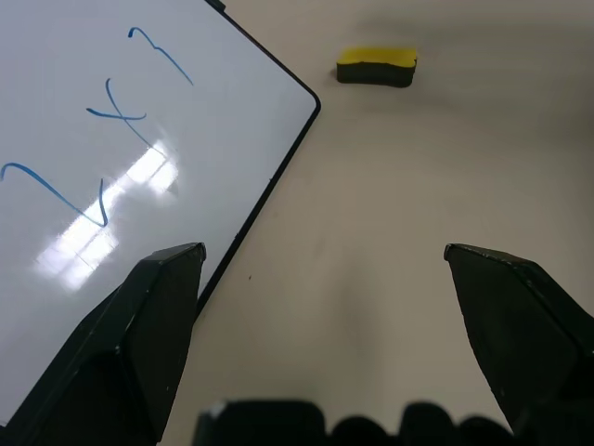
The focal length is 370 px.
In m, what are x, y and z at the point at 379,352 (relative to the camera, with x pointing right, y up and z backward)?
(0.035, -0.055, -0.157)

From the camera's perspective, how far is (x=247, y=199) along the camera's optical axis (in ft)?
0.715

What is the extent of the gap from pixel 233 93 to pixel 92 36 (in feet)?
0.269

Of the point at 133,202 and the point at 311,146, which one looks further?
the point at 311,146

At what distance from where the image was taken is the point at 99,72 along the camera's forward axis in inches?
7.34

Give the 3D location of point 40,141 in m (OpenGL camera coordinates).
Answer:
(-0.113, 0.037, -0.160)

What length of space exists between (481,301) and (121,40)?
217 millimetres

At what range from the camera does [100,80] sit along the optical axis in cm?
18.5

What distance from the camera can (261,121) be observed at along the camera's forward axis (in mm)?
244

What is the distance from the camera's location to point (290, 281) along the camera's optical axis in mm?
192

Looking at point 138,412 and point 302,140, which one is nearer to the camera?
point 138,412

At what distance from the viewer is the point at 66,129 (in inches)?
6.60

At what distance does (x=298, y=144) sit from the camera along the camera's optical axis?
0.863 ft

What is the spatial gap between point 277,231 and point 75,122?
0.116 m

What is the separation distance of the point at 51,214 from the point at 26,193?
0.012 metres

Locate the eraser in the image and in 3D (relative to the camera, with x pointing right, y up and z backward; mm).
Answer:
(377, 66), at (66, 131, -300)

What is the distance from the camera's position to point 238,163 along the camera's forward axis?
0.725 feet
